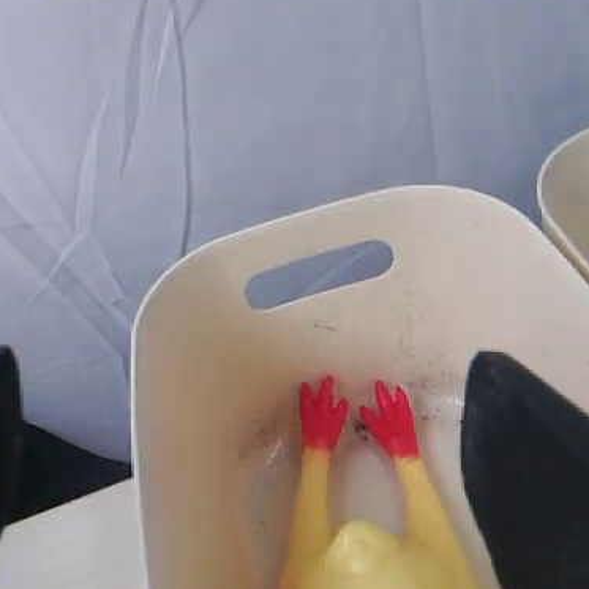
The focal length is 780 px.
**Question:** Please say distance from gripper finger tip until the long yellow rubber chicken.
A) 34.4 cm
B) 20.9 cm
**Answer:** B)

